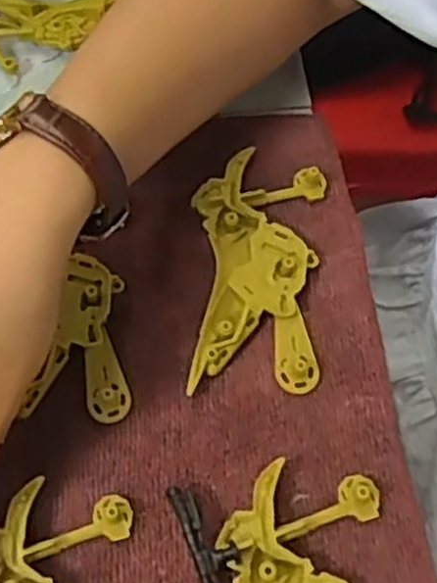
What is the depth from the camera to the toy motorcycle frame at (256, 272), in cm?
30.7
